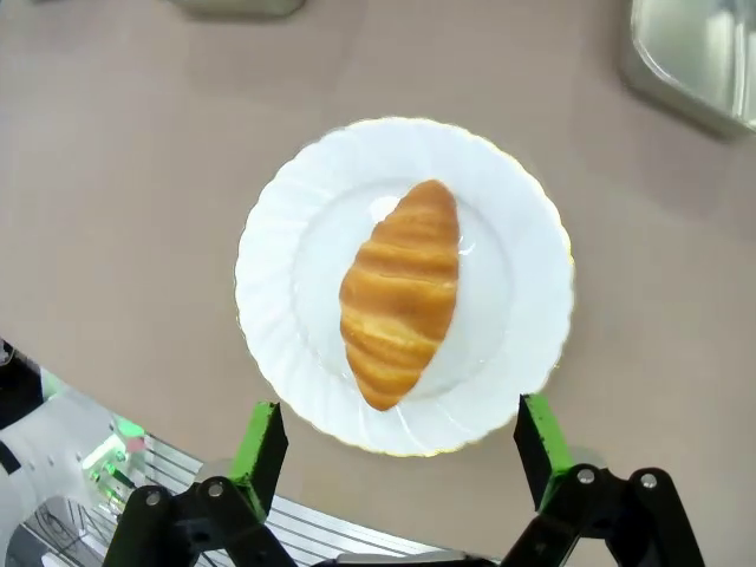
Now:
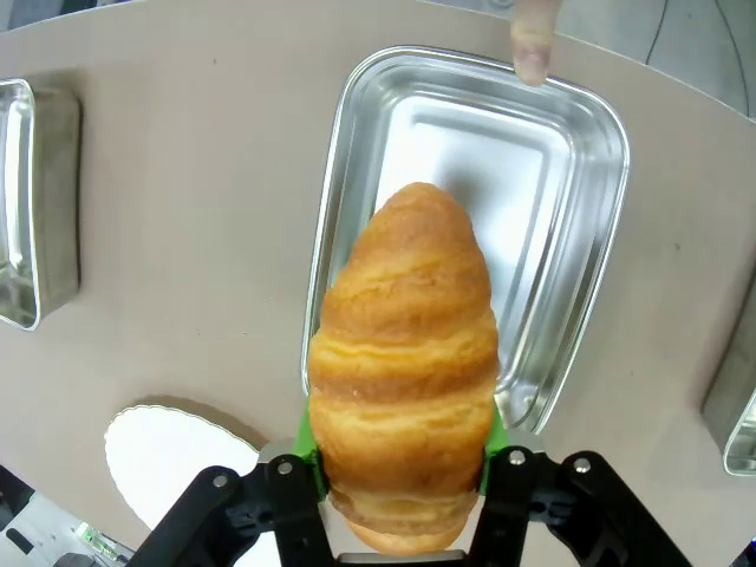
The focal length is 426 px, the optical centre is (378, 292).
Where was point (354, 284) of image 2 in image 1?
moved
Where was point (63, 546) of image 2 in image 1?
[60, 479]
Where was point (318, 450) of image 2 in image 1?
on the gripper
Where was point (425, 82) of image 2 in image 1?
out of view
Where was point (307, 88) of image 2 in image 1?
out of view
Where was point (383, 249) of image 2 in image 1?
moved
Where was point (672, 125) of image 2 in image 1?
out of view
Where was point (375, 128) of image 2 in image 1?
out of view
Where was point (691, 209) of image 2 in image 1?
out of view
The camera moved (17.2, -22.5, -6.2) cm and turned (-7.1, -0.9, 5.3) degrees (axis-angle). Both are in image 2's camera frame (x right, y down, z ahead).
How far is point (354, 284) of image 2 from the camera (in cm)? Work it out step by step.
Match in image 1: it moved, so can't triangulate
Depth by eye ≈ 10.9 cm
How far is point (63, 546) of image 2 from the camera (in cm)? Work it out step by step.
Match in image 1: (60, 479)
Lens distortion: too large to triangulate
Depth by eye ≈ 51.0 cm
